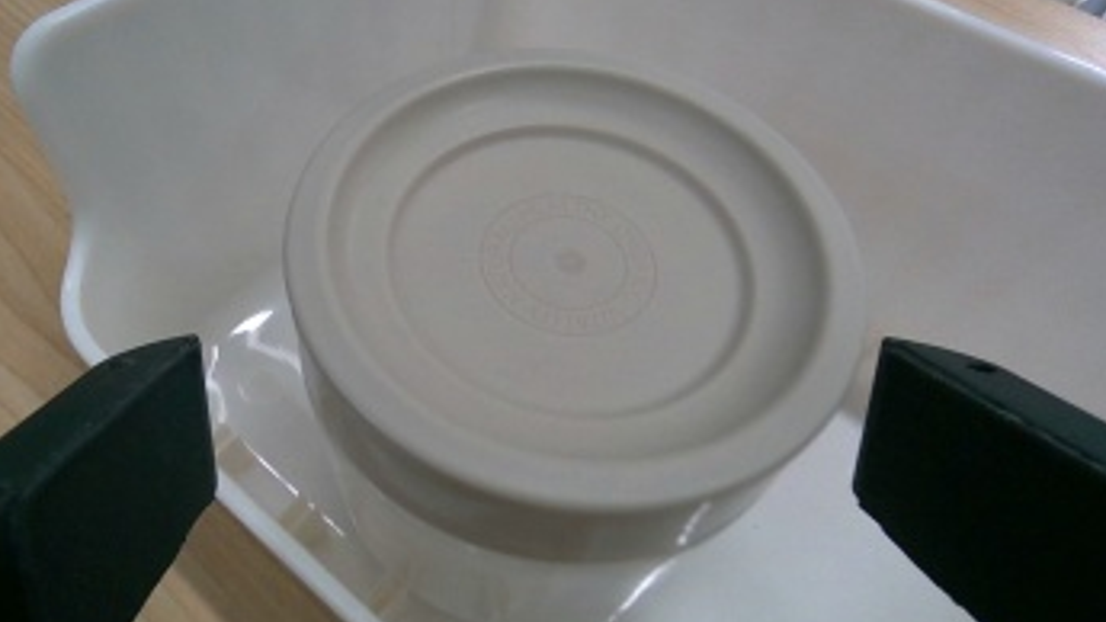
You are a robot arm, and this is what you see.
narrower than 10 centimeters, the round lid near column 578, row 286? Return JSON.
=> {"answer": true}
